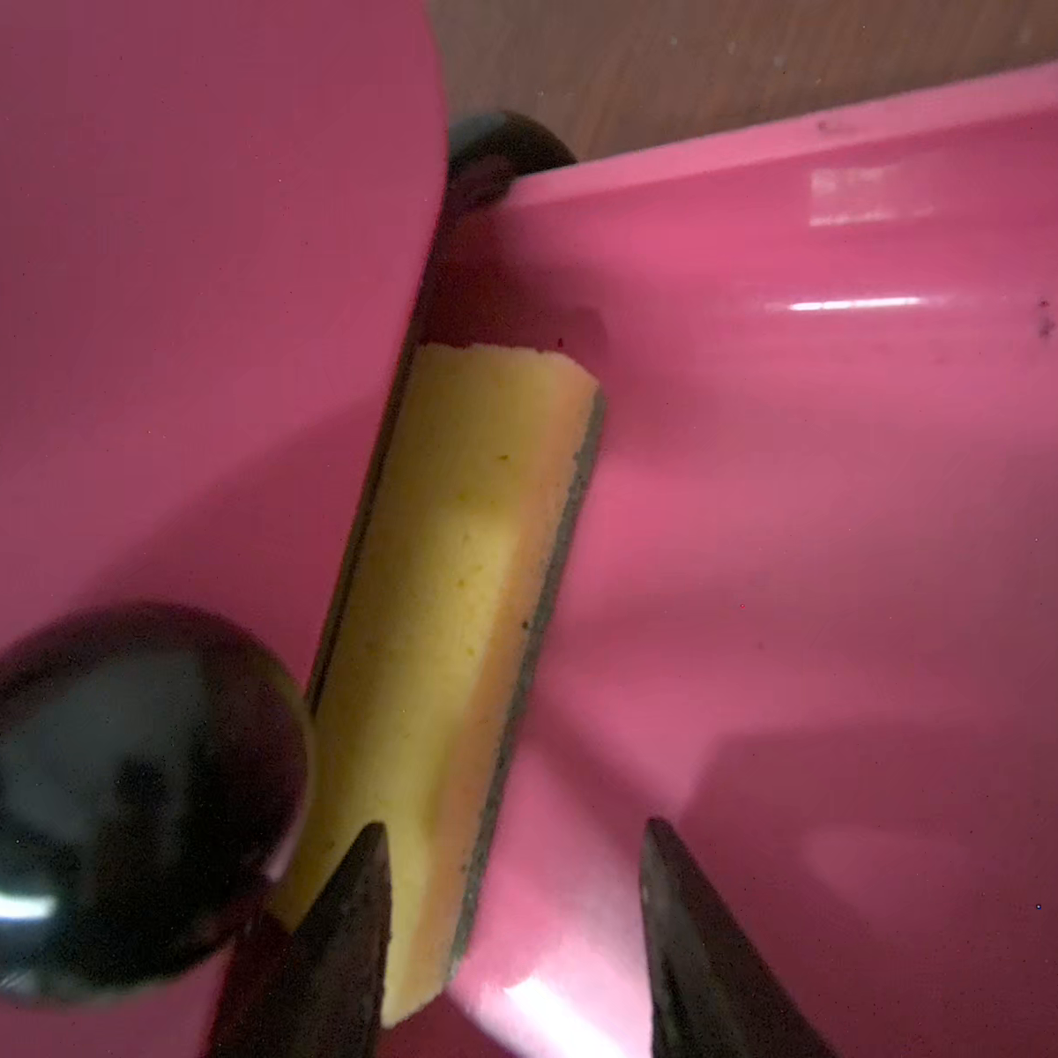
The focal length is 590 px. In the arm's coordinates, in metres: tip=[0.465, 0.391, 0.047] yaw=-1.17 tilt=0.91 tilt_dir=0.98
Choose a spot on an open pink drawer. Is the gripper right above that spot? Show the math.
Open pink drawer: at (937, 460)
Where the gripper would land: (608, 824)
Gap right in the picture ≈ 0.063 m
Gap up in the picture ≈ 0.059 m
Picture right, in the arm's axes = (cos(yaw), sin(yaw)) = (cos(-1.17), sin(-1.17)) = (0.390, -0.921)
Picture up, in the arm's axes = (-sin(yaw), cos(yaw)) = (0.921, 0.390)
Move = gap right × picture right + gap up × picture up = 0.063 × (0.390, -0.921) + 0.059 × (0.921, 0.390) = (0.079, -0.035) m
Goal = tip + move = (0.465, 0.391) + (0.079, -0.035) = (0.544, 0.356) m
Length of the move = √(0.079² + (-0.035)²) = 0.086 m
Lined up (within 0.02 m)? 0.086 ≥ 0.02, so no
